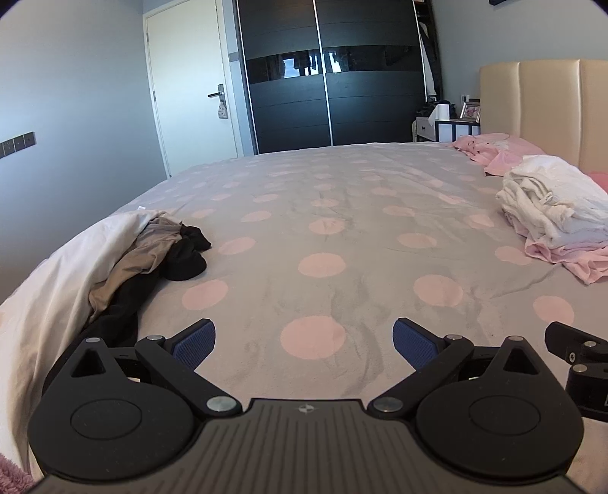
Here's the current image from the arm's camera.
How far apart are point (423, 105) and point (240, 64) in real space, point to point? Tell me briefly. A string stretched from point (423, 105) to point (240, 64) would measure 1.68 m.
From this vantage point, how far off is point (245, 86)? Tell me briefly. Point (245, 86) is at a depth of 2.20 m.
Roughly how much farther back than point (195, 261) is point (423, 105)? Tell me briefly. Relative to the camera, point (423, 105) is deeper than point (195, 261) by 1.71 m.
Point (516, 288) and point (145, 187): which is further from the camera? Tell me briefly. For point (516, 288) versus point (145, 187), the deeper object is point (145, 187).
